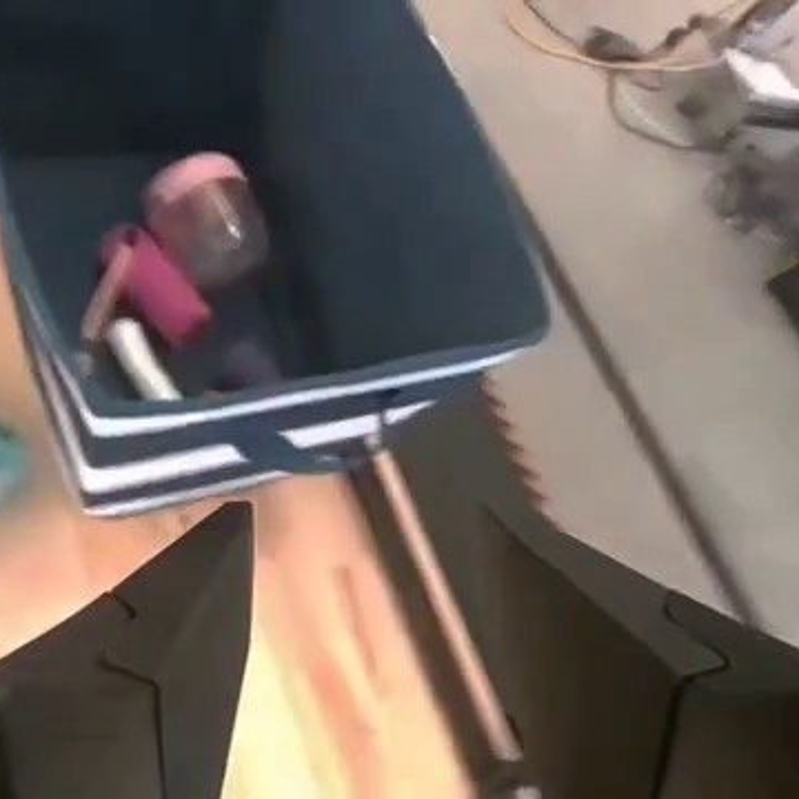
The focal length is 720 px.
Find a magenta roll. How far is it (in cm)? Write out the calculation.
Pixel: (163, 296)
Edge pixels: (109, 232), (195, 334)
Span in pixels = √((195 − 109)² + (334 − 232)²) = 133 px
Physical span ≈ 11.4 cm
Depth = focal length × physical span / span in pixels = 720 × 11.4 / 133 = 61.7 cm
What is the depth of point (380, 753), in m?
0.528
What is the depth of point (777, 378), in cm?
238.1
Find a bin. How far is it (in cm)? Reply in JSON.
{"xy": [112, 85], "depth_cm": 59.1}
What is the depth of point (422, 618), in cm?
57.9
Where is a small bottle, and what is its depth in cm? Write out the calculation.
Pixel: (200, 209)
Edge pixels: (177, 162), (236, 279)
Span in pixels = √((236 − 177)² + (279 − 162)²) = 131 px
Physical span ≈ 10.5 cm
Depth = focal length × physical span / span in pixels = 720 × 10.5 / 131 = 57.7 cm
